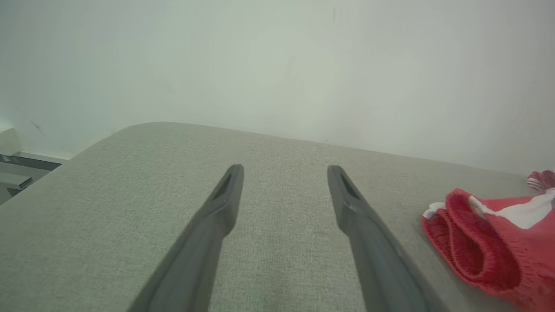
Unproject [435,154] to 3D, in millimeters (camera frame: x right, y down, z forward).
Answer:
(485, 17, 630)

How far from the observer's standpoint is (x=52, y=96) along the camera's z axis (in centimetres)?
58.1

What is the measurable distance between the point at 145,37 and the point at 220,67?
194 mm

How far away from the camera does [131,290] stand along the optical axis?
158 millimetres

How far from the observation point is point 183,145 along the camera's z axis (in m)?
0.349

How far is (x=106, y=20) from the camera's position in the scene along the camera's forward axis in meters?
0.486

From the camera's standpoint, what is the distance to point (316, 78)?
537mm

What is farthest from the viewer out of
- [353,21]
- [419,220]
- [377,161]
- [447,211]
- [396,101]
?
[396,101]

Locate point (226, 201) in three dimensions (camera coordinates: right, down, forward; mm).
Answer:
(-19, 20, 83)

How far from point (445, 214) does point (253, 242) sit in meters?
0.205

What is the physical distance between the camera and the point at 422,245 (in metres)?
0.221

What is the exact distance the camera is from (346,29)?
1.577 feet

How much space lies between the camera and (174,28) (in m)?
0.493

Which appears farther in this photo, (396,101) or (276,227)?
(396,101)

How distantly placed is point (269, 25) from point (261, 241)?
0.467 metres

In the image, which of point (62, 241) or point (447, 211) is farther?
point (447, 211)

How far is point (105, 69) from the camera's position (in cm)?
54.2

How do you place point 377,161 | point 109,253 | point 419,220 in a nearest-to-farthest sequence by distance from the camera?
point 109,253 → point 419,220 → point 377,161

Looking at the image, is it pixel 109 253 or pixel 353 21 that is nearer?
pixel 109 253

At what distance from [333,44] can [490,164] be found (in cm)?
64.0

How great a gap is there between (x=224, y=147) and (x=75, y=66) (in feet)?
1.759

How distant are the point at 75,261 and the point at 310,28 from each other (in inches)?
21.60

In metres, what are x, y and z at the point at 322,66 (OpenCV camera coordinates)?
(0.114, -0.206, 0.521)
